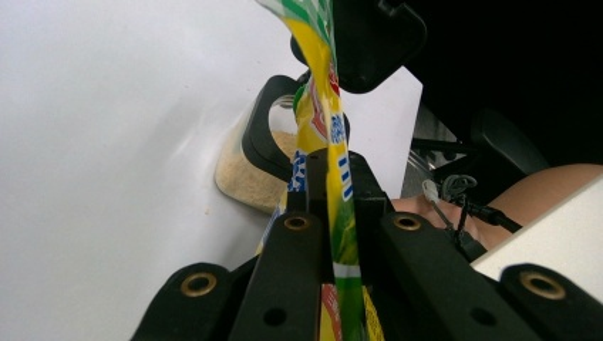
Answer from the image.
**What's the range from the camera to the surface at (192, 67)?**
roughly 28 cm

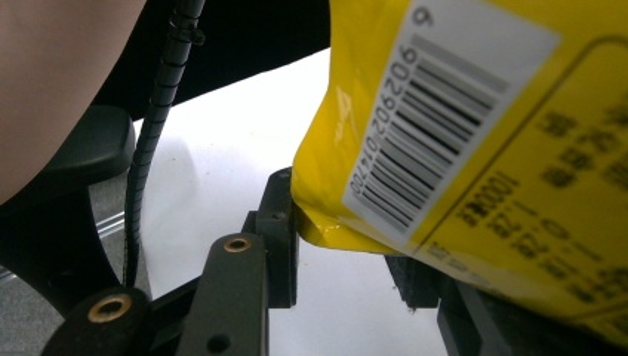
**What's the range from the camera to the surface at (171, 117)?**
roughly 36 cm

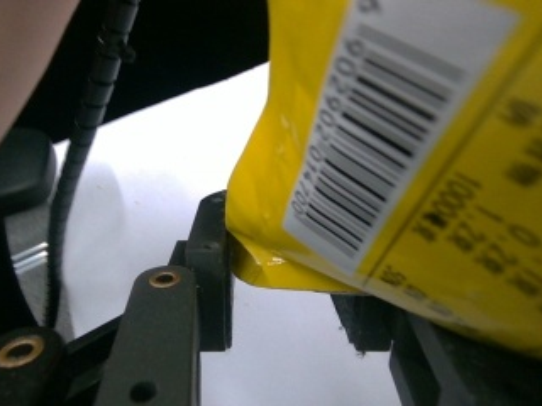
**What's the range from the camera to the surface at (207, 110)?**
roughly 38 cm

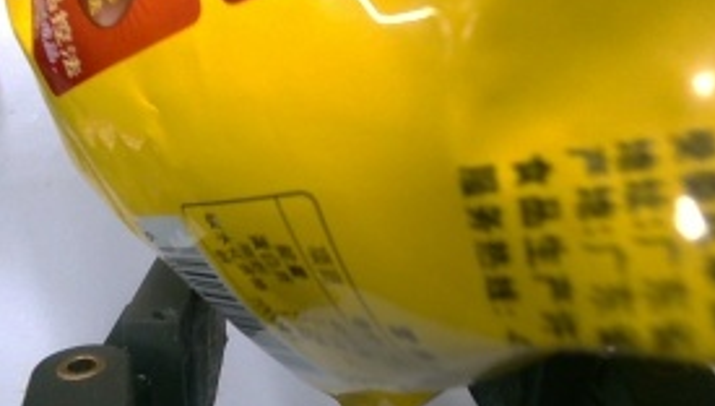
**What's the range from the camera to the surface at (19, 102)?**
roughly 24 cm

